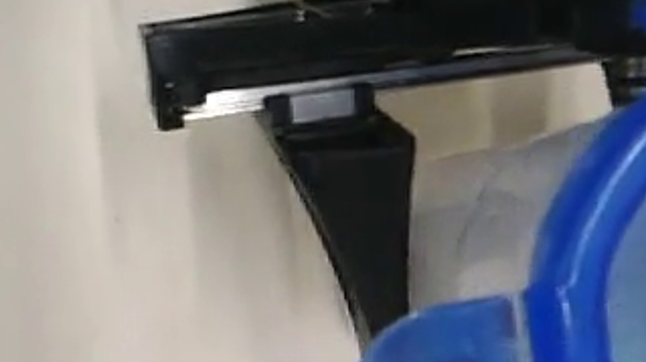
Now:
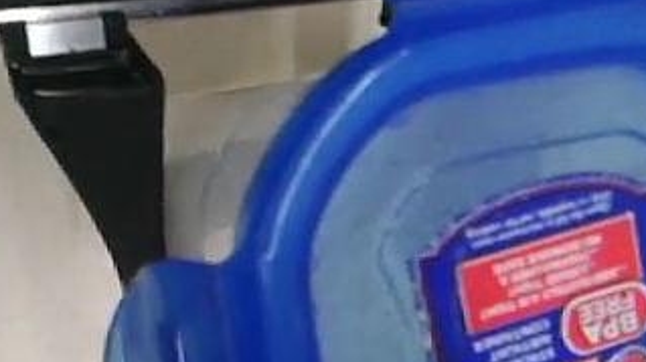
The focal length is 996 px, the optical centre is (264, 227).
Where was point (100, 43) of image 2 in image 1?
[350, 111]
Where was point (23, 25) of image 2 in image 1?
[286, 97]
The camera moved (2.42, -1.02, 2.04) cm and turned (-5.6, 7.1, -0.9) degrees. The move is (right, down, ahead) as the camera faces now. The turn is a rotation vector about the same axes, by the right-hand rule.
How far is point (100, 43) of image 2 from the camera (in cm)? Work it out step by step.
In image 1: (350, 111)
Lens distortion: small
Without the rotation = (350, 111) rotated by (5.6, -7.1, 0.9) degrees = (229, 12)
Shift in x = 229 - 100 = 129 px
Pixels from centre = 229 - 264 = -35 px
Depth = (focal length * move right - pixels from centre * move ahead) / shift = (996 * 2.42 - (-35) * 2.04) / 129 = (2410.32 - (-71.4)) / 129 = 2481.72 / 129 = 19.2 cm
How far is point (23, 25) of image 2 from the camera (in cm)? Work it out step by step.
In image 1: (286, 97)
Lens distortion: small
Without the rotation = (286, 97) rotated by (5.6, -7.1, 0.9) degrees = (164, -5)
Shift in x = 164 - 23 = 141 px
Pixels from centre = 164 - 264 = -100 px
Depth = (focal length * move right - pixels from centre * move ahead) / shift = (996 * 2.42 - (-100) * 2.04) / 141 = (2410.32 - (-204)) / 141 = 2614.32 / 141 = 18.5 cm
